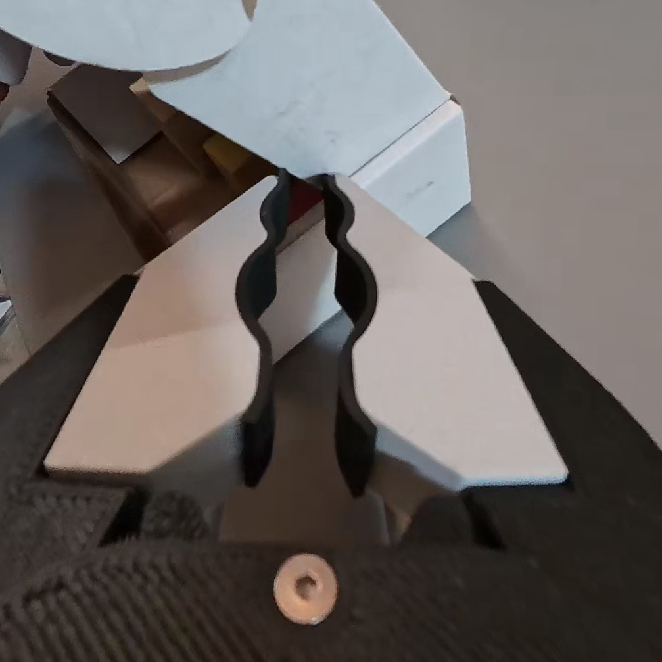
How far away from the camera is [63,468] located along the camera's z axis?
68 millimetres

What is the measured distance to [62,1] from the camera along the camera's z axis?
0.067m

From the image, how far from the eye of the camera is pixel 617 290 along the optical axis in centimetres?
17.3

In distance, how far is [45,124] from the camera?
29.8cm

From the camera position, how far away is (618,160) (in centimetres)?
18.7

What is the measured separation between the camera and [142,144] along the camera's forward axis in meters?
0.263
